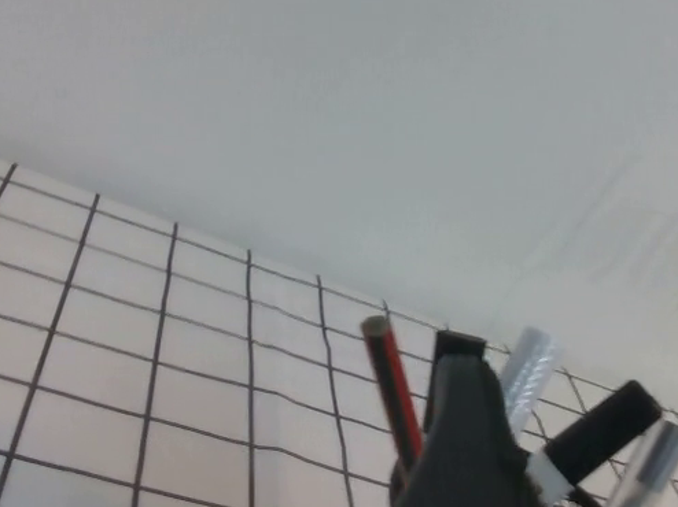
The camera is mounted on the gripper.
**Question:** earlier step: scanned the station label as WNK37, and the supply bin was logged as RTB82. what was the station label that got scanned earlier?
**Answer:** the station label was WNK37.

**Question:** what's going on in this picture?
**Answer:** a tilted, slightly blurry close-up of some pens or markers and a dark blurry shape at the lower right, with a dark wire-like grid and a pale plain surface behind them.

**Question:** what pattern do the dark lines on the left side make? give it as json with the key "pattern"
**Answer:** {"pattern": "grid"}

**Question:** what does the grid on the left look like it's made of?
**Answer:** it looks like thin dark wire, probably metal.

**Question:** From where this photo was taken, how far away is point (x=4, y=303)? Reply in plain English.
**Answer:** Its depth is about 38.5 centimetres.

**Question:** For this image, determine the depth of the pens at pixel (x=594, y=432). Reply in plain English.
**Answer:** About 25.9 centimetres.

